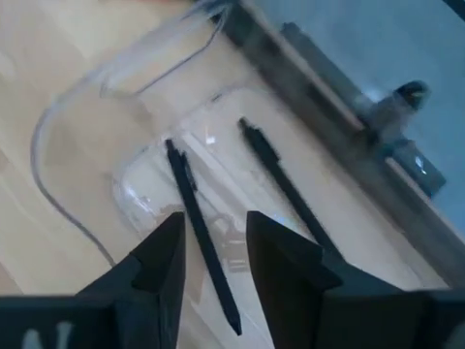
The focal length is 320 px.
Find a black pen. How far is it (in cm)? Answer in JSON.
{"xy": [176, 156], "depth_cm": 23.9}
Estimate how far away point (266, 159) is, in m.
0.240
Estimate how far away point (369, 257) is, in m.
0.237
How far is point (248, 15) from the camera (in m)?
0.251
